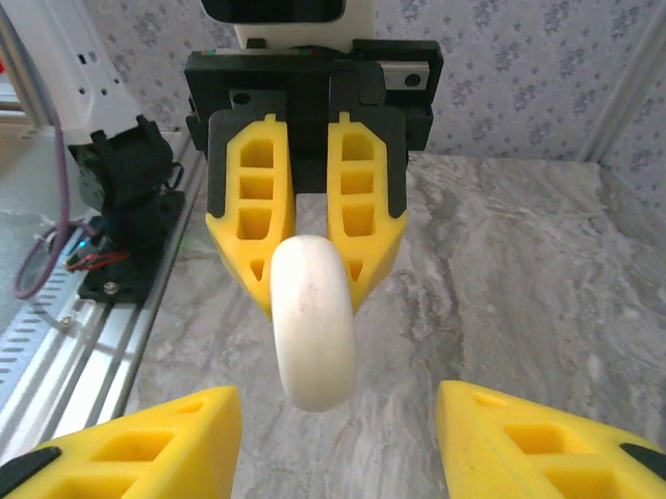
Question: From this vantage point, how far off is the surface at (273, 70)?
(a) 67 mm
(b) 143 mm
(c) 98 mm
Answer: (b) 143 mm

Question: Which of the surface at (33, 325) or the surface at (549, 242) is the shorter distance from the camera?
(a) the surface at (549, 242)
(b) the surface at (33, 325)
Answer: (b) the surface at (33, 325)

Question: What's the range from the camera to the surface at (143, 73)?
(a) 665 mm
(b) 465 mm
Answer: (a) 665 mm

